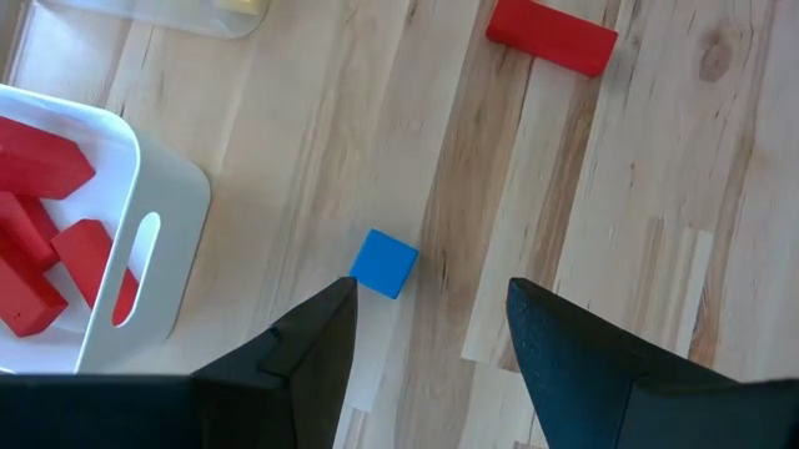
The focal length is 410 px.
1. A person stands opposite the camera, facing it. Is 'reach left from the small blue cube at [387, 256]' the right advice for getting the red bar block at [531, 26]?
Yes.
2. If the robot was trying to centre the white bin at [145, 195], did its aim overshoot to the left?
No.
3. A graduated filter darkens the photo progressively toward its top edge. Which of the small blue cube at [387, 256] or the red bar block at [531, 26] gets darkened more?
The red bar block.
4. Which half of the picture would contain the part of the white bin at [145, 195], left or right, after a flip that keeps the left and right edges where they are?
Left.
